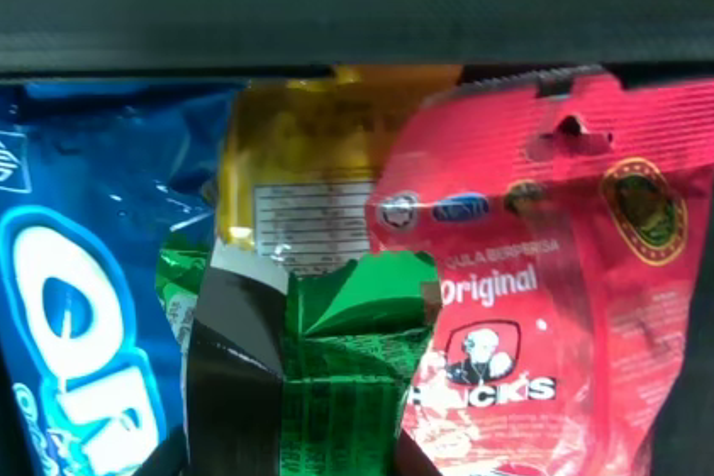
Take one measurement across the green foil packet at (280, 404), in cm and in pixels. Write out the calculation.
True size ≈ 2.7 cm
Edges: (187, 401), (399, 410)
Size in the image = √((399 − 187)² + (410 − 401)²) = 212 px
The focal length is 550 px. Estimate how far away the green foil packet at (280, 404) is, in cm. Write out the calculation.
Depth = focal length × true size ÷ size in the image = 550 × 2.7 ÷ 212 = 7.0 cm
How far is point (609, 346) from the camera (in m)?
0.131
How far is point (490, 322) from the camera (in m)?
0.124
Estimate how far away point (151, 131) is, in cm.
9.6
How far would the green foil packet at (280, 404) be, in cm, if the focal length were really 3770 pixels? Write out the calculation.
Depth = focal length × true size ÷ size in the image = 3770 × 2.7 ÷ 212 = 48.0 cm
